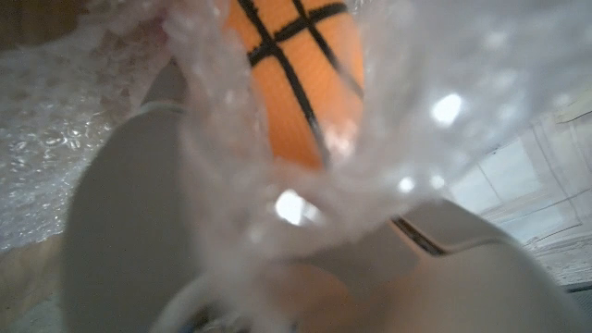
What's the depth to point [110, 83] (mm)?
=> 122mm.
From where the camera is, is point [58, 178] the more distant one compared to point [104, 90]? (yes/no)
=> Yes.
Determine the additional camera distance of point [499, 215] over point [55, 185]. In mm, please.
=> Just about 356mm.
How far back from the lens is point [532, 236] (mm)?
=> Roughly 521mm from the viewpoint.
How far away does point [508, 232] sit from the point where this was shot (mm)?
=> I'd say 530mm.
